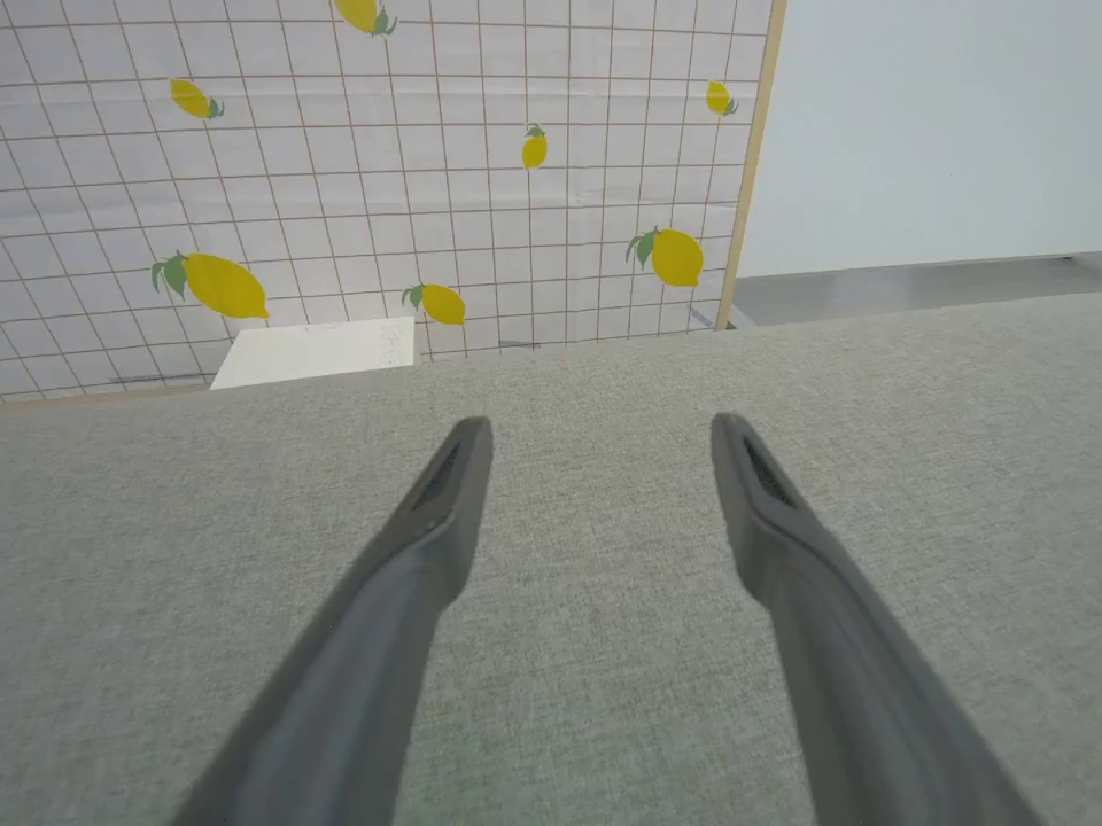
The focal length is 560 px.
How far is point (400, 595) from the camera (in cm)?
7.3
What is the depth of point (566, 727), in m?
0.129
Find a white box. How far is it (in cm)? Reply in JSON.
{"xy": [318, 349], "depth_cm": 69.5}
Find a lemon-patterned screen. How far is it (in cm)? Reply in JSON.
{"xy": [249, 171], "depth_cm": 62.1}
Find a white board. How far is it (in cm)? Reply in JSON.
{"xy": [975, 124], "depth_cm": 101.9}
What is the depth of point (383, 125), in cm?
62.9
